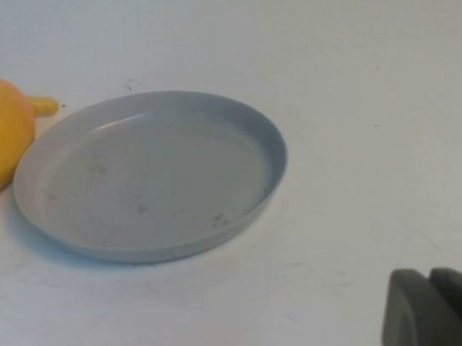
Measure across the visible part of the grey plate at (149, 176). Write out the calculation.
Actual size ≈ 18.0 cm
Opposite edges: (14, 177), (282, 177)
Apparent size = 282 - 14 = 268 px
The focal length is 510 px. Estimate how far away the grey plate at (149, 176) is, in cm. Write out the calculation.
Distance = focal length · actual size / apparent size = 510 · 18.0 / 268 = 34.3 cm
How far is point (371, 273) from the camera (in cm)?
29.7
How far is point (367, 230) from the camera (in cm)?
32.3
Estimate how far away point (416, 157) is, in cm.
37.8
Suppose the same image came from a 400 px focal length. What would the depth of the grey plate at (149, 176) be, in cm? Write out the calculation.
Distance = focal length · actual size / apparent size = 400 · 18.0 / 268 = 26.9 cm
